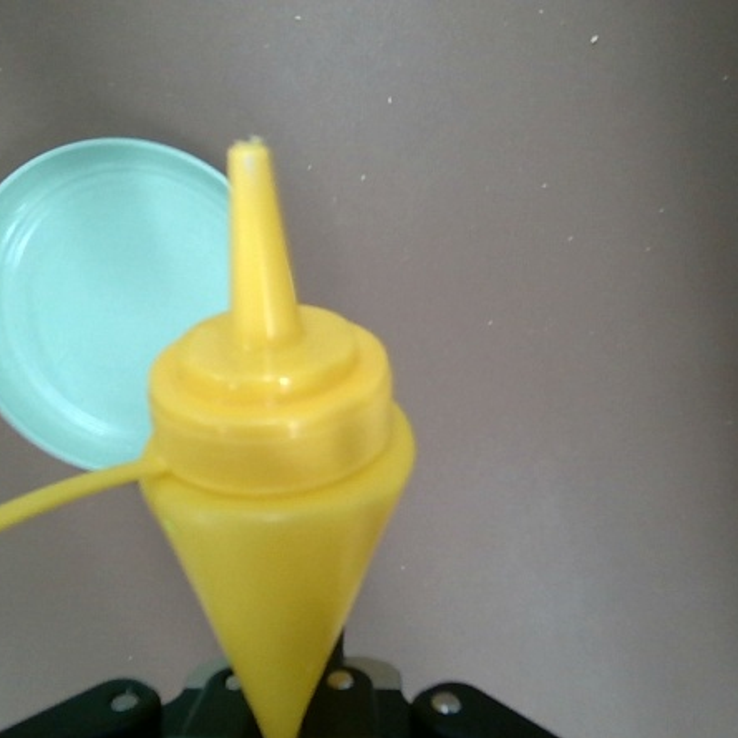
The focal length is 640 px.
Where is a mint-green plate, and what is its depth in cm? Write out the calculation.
Position in the image: (93, 256)
Endpoints: (7, 420), (168, 147)
Span in pixels = √((168 − 7)² + (420 − 147)²) = 317 px
Real span ≈ 19.1 cm
Distance from the camera = focal length × real span / span in pixels = 640 × 19.1 / 317 = 38.6 cm
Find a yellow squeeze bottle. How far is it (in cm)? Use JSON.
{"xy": [282, 443], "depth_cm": 12.6}
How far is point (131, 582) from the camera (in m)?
0.45
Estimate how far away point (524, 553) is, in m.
0.46
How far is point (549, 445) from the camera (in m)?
0.44
